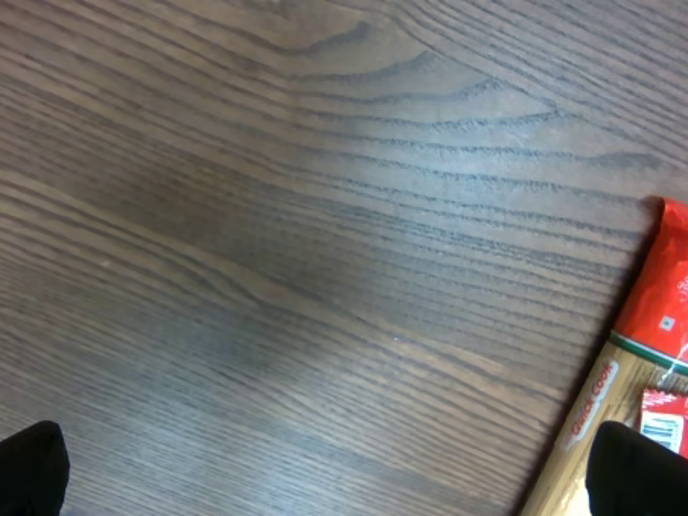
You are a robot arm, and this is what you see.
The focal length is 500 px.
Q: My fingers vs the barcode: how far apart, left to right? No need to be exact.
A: About 149 millimetres right.
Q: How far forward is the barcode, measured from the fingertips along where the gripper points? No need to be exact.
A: Approx. 92 millimetres.
